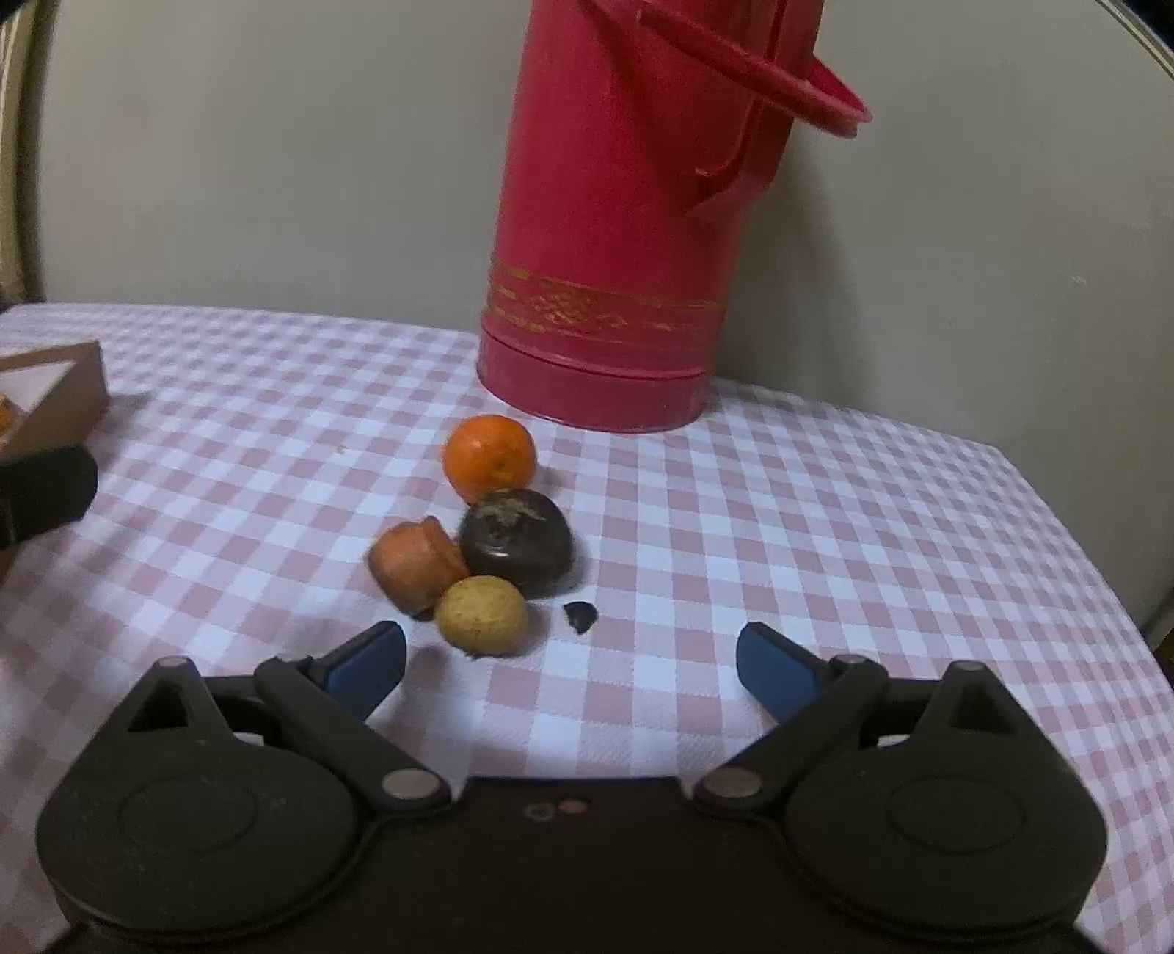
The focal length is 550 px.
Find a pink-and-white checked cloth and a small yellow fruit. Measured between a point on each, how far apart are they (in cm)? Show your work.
Pink-and-white checked cloth: at (258, 445), depth ≈ 24.3 cm
Small yellow fruit: at (483, 617), depth ≈ 15.9 cm
Gap across the image ≈ 14.6 cm
Depth gap = 24.3 - 15.9 = 8.4 cm
Straight-line distance = sqrt(gap across the image^2 + depth gap^2) = sqrt(14.6^2 + 8.4^2) = 16.8 cm
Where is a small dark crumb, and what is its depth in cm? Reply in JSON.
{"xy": [580, 614], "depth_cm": 19.1}
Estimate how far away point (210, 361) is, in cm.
31.1
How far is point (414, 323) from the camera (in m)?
0.438
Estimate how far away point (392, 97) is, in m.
0.330
